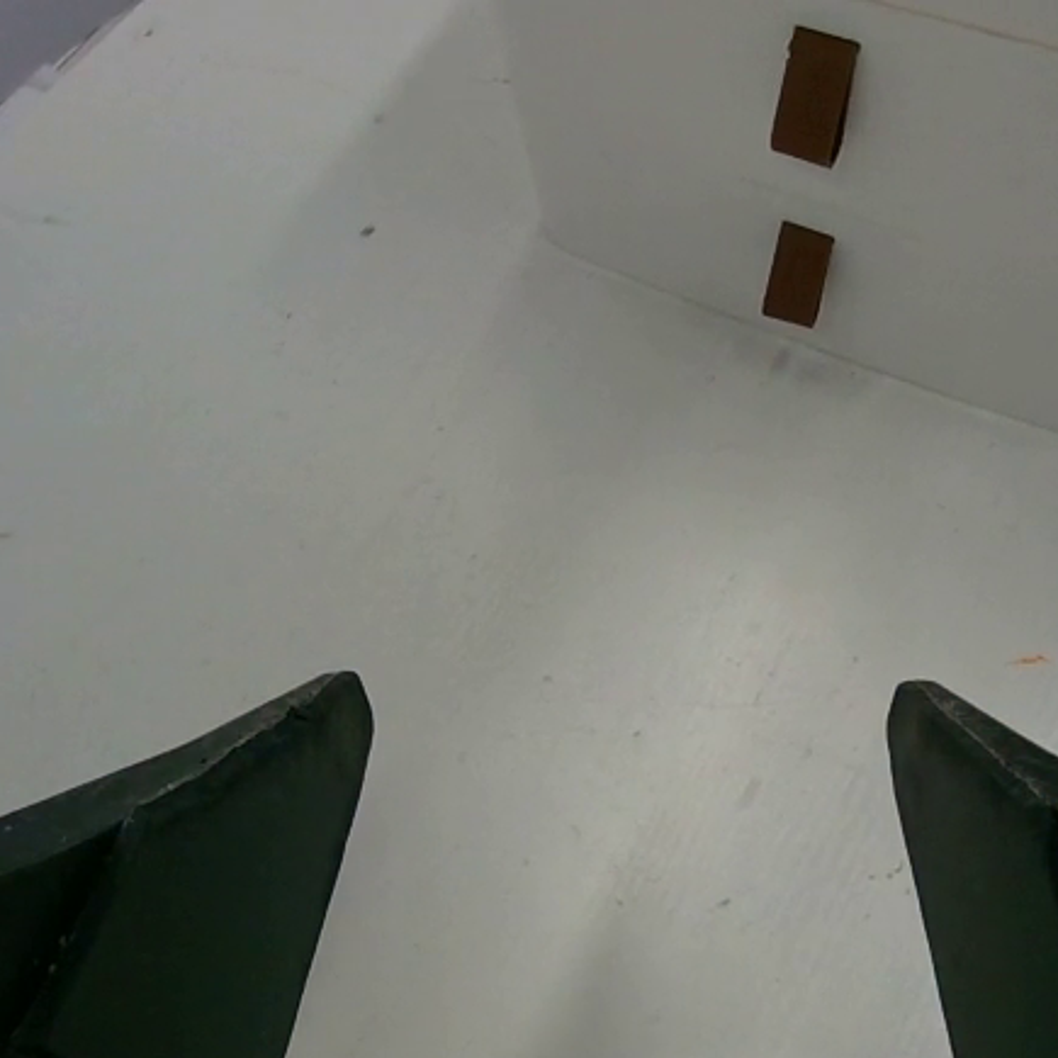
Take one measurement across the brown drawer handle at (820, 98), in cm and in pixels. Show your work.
True size ≈ 2.1 cm
Edge pixels: (781, 90), (848, 105)
Size in the image = √((848 − 781)² + (105 − 90)²) = 69 px
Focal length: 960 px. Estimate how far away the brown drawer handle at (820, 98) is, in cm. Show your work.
Distance = focal length × true size / size in the image = 960 × 2.1 / 69 = 29.2 cm
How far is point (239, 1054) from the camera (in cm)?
10.8
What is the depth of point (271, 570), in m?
0.371
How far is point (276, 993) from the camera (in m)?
0.118
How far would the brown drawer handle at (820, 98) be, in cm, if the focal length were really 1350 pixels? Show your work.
Distance = focal length × true size / size in the image = 1350 × 2.1 / 69 = 41.1 cm
